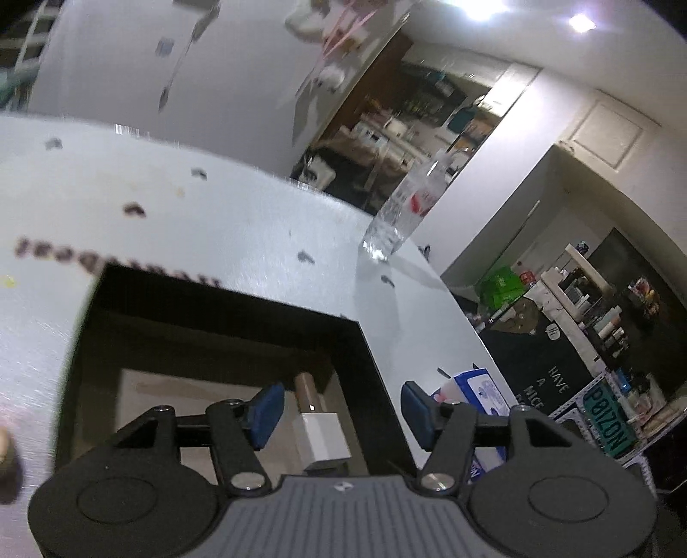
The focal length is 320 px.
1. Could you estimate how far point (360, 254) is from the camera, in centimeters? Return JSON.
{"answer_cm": 53.7}
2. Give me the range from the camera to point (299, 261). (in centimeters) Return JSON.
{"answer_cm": 41.3}
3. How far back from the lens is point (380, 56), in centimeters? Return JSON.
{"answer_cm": 246.1}
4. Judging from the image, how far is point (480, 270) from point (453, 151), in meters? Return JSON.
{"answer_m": 1.145}
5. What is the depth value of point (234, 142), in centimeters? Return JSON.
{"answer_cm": 97.9}
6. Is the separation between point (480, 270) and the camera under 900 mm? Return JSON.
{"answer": false}
